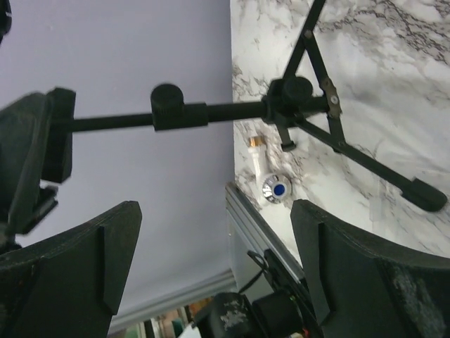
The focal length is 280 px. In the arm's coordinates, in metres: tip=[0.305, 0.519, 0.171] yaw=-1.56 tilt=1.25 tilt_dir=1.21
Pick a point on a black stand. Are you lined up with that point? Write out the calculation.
Black stand: pixel (290, 102)
Where the gripper would land if it went straight down: (417, 160)
Offset right in the picture ≈ -0.054 m
Offset up in the picture ≈ 0.036 m
Picture right, in the arm's axes = (cos(yaw), sin(yaw)) = (cos(-1.56), sin(-1.56)) = (0.011, -1.000)
Picture up, in the arm's axes = (-sin(yaw), cos(yaw)) = (1.000, 0.011)
Move = offset right × picture right + offset up × picture up = -0.054 × (0.011, -1.000) + 0.036 × (1.000, 0.011) = (0.035, 0.054) m
Target = tip + move = (0.305, 0.519) + (0.035, 0.054) = (0.340, 0.573) m
Length of the move = √(0.035² + 0.054²) = 0.064 m
Lined up (within 0.02 m)? 0.064 ≥ 0.02, so no
